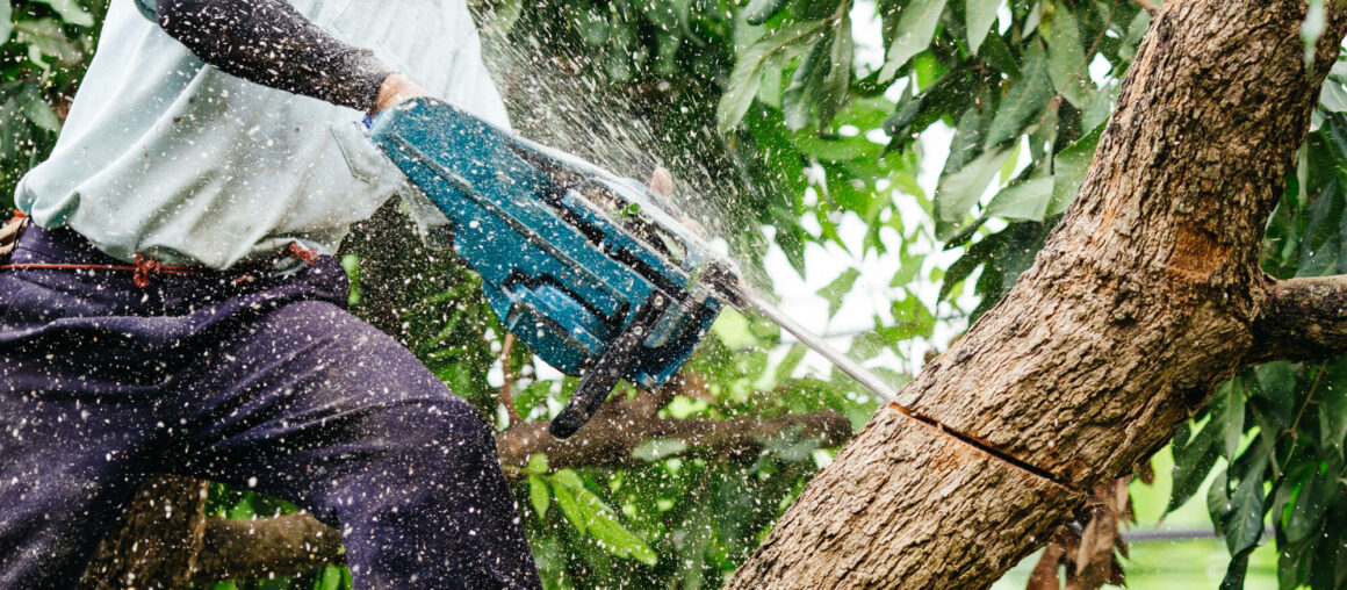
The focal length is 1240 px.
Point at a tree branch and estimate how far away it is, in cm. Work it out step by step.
Pixel: (645, 427)
Edge pixels: (496, 446), (849, 424)
Apparent size = √((849 - 496)² + (446 - 424)²) = 354 px
Physical size ≈ 50.1 cm
Distance = focal length × physical size / apparent size = 1240 × 50.1 / 354 = 175.5 cm
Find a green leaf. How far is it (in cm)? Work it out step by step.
Pixel: (821, 80)
Edge pixels: (797, 129), (849, 18)
Apparent size = √((849 - 797)² + (129 - 18)²) = 123 px
Physical size ≈ 15.0 cm
Distance = focal length × physical size / apparent size = 1240 × 15.0 / 123 = 151.2 cm
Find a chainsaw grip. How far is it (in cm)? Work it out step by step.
Pixel: (607, 369)
Edge pixels: (556, 437), (663, 295)
Apparent size = √((663 - 556)² + (437 - 295)²) = 178 px
Physical size ≈ 18.6 cm
Distance = focal length × physical size / apparent size = 1240 × 18.6 / 178 = 129.6 cm
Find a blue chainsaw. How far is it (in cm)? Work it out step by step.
Pixel: (573, 256)
Edge pixels: (379, 119), (892, 397)
Apparent size = √((892 - 379)² + (397 - 119)²) = 583 px
Physical size ≈ 61.7 cm
Distance = focal length × physical size / apparent size = 1240 × 61.7 / 583 = 131.2 cm
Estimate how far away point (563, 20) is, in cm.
175.5
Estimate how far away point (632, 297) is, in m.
1.286
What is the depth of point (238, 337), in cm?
127.6
